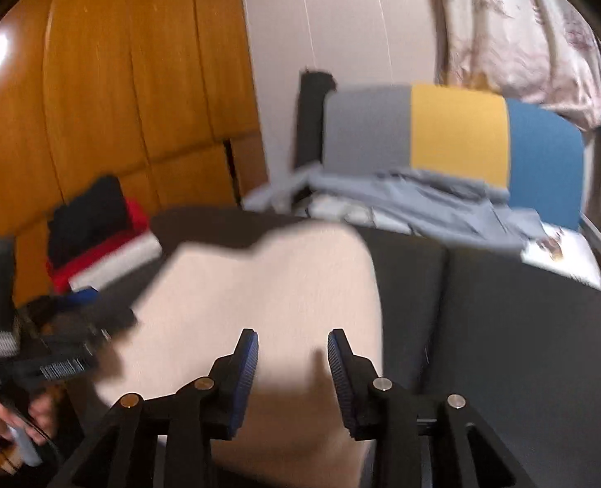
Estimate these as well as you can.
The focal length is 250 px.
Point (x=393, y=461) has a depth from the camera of 0.04 metres.
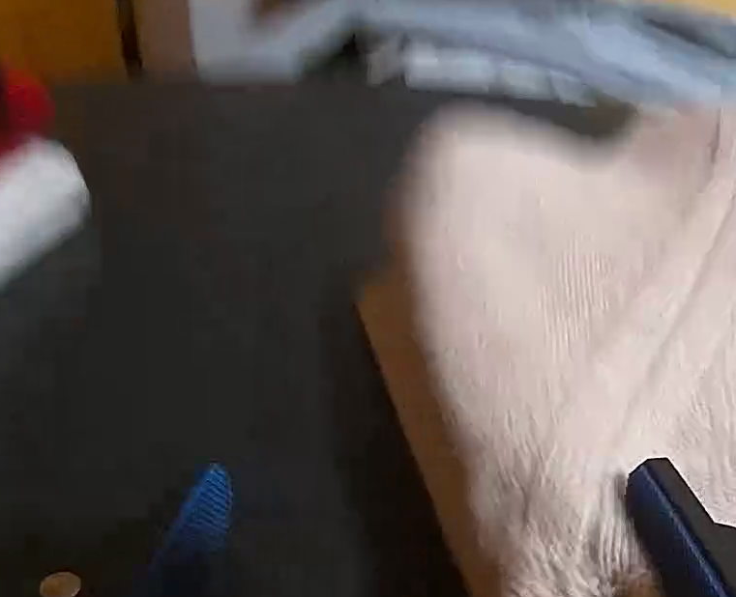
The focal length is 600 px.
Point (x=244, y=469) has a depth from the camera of 0.20 metres.
